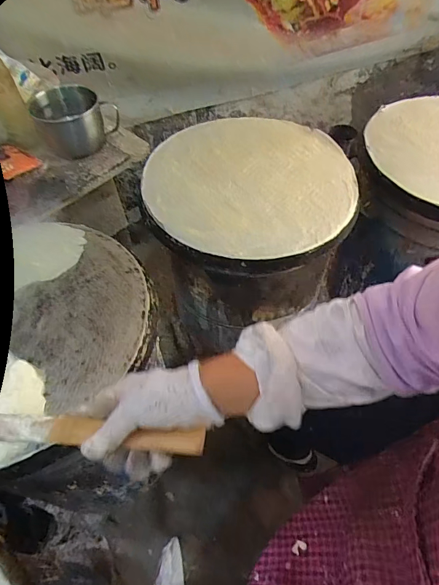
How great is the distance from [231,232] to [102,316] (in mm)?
242

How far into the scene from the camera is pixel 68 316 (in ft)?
1.74

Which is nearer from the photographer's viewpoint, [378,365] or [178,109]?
[378,365]

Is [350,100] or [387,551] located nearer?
[387,551]

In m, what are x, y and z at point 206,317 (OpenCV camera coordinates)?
(-0.027, 0.054, 0.841)

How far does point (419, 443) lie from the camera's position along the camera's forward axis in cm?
45.1

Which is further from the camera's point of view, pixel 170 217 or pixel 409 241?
pixel 409 241

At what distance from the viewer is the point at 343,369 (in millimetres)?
360

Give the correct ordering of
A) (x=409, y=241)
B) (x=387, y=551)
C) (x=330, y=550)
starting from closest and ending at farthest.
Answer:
1. (x=387, y=551)
2. (x=330, y=550)
3. (x=409, y=241)

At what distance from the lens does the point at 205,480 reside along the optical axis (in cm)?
105.8

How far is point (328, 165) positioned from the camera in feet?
2.39

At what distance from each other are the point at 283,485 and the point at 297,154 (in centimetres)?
85.2

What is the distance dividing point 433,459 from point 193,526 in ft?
2.57

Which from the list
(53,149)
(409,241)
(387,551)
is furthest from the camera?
(53,149)

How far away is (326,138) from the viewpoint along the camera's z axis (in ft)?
2.56

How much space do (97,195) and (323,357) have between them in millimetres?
706

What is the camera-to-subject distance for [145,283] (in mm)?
574

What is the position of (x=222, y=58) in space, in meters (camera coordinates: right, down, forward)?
(0.009, -0.694, 1.160)

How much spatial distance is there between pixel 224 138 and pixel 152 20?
52.9 centimetres

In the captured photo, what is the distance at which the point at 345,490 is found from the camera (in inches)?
20.30

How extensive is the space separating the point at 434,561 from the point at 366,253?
652 mm

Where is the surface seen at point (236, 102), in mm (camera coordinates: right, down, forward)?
(57, -625, 1283)

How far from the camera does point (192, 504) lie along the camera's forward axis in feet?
3.35
